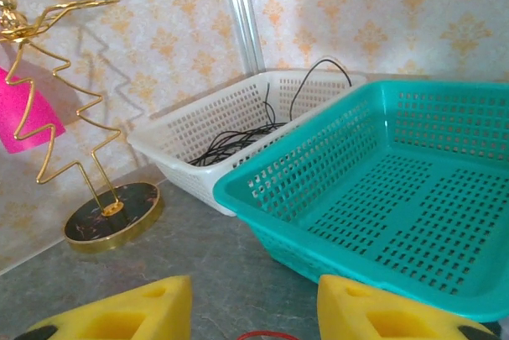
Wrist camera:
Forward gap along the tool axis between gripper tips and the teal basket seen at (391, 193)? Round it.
0.30 metres
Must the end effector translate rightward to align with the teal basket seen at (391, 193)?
Yes
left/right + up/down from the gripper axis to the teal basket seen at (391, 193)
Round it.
0.18 metres right, 0.14 metres down
